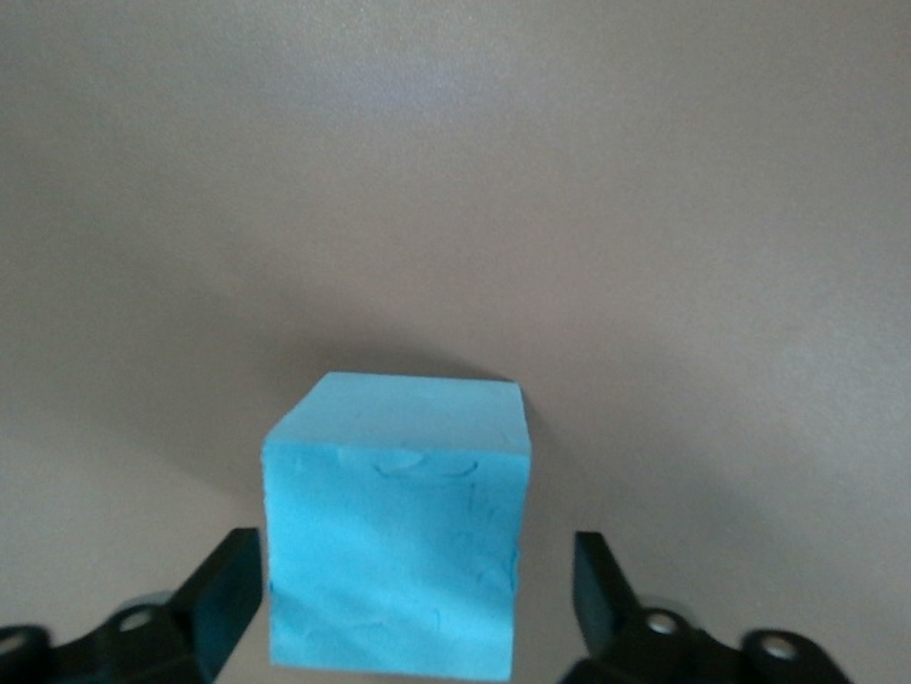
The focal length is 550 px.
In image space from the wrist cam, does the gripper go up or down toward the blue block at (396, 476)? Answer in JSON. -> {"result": "up"}
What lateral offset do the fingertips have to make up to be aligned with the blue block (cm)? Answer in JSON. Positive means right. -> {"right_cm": -0.3}
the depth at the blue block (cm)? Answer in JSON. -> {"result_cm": 12.3}
